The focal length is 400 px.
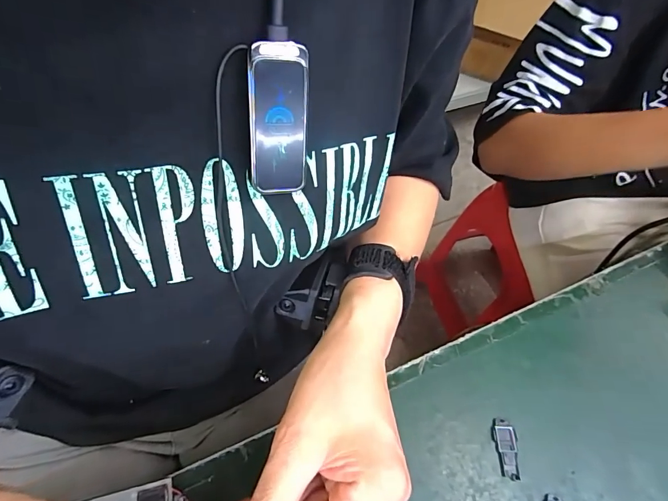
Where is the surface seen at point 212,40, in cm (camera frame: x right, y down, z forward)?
(-4.9, -8.5, 16.3)

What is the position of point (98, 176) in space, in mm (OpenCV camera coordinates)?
(-99, -31, 169)

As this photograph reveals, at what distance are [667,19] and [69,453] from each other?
2.523ft

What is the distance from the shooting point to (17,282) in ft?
0.563

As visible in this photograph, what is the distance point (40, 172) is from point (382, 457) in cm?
19.0

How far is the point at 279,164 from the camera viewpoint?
7.49 inches

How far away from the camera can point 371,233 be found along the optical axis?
0.304 metres

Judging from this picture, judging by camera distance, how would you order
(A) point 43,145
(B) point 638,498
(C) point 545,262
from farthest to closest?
(C) point 545,262 > (B) point 638,498 > (A) point 43,145

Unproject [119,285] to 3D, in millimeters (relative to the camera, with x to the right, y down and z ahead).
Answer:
(-103, 17, 194)

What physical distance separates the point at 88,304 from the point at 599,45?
0.552 metres

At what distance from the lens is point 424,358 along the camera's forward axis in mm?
327

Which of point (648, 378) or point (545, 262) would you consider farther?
point (545, 262)

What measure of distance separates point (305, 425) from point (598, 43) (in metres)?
0.513

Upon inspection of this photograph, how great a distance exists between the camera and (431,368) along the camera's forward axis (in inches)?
12.65

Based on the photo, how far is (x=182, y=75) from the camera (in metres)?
0.163

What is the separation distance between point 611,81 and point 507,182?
301 millimetres

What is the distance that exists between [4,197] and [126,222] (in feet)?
0.144

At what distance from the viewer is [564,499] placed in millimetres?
277

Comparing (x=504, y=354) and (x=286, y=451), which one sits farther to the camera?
(x=504, y=354)

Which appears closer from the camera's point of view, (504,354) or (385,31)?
(385,31)

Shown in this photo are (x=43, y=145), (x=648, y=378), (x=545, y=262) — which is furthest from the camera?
(x=545, y=262)

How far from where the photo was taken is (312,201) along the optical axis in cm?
21.5

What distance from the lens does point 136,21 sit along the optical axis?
0.147 m
